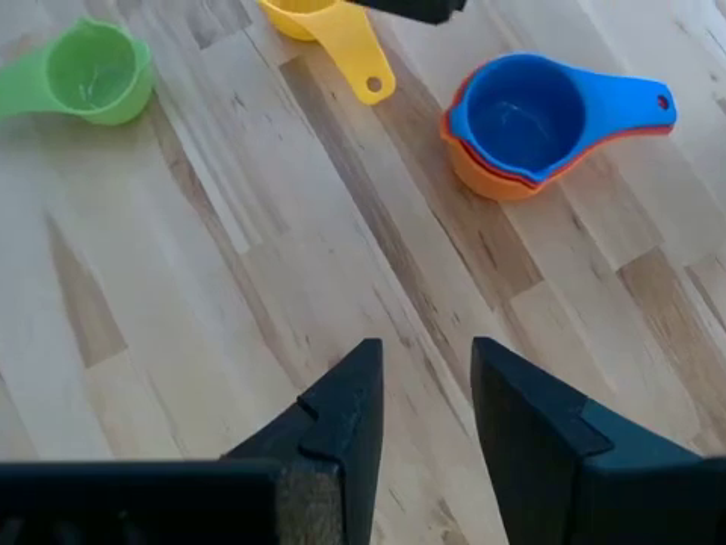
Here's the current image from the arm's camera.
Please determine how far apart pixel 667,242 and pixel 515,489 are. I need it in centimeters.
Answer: ~31.8 centimetres
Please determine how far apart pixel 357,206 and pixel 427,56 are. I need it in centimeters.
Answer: ~12.5 centimetres
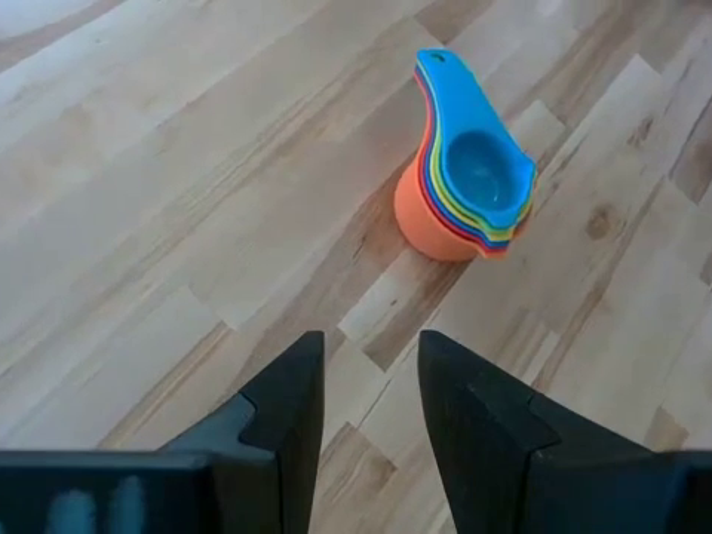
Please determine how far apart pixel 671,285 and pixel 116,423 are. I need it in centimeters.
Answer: ~43.4 centimetres
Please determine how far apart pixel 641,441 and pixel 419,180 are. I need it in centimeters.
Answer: ~25.8 centimetres
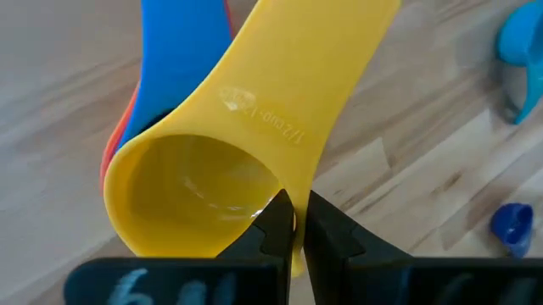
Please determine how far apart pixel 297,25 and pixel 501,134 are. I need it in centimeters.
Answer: ~34.5 centimetres
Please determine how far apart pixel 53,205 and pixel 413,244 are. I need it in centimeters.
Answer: ~30.6 centimetres
